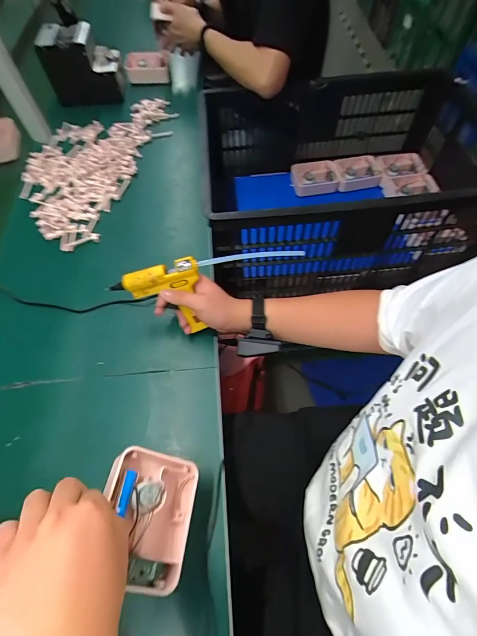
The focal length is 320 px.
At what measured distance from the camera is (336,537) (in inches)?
14.93

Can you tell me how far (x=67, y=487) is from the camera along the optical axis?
299 mm

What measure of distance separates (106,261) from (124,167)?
26.0cm

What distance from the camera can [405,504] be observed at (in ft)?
0.975

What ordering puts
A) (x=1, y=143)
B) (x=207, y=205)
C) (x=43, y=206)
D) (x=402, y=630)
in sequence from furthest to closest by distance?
(x=1, y=143)
(x=43, y=206)
(x=207, y=205)
(x=402, y=630)

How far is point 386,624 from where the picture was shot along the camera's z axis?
26.0 centimetres

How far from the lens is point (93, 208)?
720 mm

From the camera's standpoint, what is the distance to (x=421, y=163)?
3.162 feet

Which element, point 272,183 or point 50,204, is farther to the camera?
point 272,183

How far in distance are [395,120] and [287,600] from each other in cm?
116.3

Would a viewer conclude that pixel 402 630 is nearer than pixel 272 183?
Yes

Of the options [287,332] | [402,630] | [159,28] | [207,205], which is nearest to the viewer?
[402,630]

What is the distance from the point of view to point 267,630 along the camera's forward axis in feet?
1.464

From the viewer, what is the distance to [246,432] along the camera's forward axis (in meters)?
0.585

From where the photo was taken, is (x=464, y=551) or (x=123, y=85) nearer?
(x=464, y=551)

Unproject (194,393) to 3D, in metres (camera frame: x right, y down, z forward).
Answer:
(-0.072, 0.123, 0.522)

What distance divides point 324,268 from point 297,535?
54.5 cm

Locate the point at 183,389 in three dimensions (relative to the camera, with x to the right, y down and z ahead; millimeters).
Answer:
(-90, 117, 524)

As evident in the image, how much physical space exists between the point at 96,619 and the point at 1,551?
0.313 feet

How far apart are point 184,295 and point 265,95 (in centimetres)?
70.9

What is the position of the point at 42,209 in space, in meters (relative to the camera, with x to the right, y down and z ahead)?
(-0.436, -0.241, 0.716)

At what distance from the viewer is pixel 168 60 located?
0.983 metres

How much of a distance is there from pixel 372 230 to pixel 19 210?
2.525 feet
